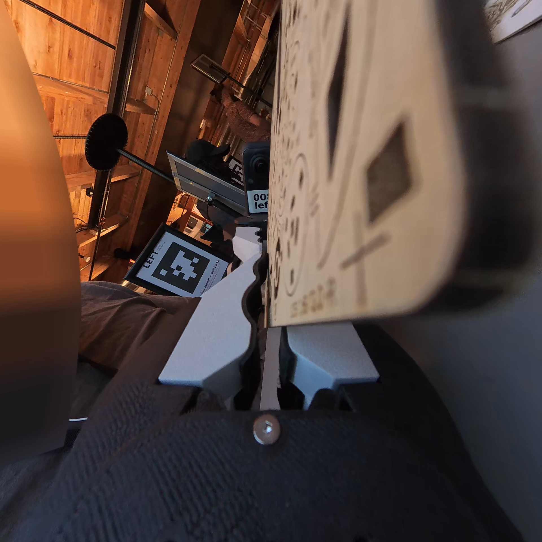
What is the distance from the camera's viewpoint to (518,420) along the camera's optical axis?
6.8 cm

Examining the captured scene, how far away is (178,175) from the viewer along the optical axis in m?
0.794

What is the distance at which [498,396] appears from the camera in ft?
0.243

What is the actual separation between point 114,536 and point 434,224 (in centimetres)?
6.9

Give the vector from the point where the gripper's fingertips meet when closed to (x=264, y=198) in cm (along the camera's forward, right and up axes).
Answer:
(12.7, -0.6, 7.6)

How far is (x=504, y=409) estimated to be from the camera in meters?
0.072

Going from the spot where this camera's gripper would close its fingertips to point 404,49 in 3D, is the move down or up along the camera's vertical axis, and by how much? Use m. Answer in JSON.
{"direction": "up", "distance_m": 0.020}

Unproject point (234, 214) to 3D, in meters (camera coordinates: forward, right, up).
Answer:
(0.840, -0.134, 0.208)

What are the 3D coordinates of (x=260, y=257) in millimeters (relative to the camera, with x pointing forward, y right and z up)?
(124, -6, 8)

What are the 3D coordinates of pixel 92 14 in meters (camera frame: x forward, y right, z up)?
(2.674, -2.099, 3.019)

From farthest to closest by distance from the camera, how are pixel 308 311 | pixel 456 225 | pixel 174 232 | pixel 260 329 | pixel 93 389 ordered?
pixel 174 232, pixel 260 329, pixel 93 389, pixel 308 311, pixel 456 225

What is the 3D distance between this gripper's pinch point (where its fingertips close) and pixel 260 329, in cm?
27.5

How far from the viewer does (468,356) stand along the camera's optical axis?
0.284 feet

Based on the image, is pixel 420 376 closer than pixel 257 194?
Yes

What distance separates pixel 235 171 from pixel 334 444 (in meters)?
1.853

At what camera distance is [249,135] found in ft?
11.261

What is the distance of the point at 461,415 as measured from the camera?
0.263 feet

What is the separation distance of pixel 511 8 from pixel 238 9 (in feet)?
18.502

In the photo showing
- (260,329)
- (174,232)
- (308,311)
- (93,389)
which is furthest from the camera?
(174,232)

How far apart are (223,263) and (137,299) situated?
0.543 metres

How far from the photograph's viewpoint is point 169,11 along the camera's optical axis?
353.3 cm

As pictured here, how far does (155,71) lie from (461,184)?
5.681m

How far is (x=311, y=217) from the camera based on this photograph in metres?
0.063

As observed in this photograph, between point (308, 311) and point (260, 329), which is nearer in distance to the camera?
point (308, 311)

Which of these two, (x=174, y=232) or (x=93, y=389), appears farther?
(x=174, y=232)

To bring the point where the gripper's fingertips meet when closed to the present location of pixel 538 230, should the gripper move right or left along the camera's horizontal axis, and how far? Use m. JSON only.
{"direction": "right", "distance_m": 0.052}

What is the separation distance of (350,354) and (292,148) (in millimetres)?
75
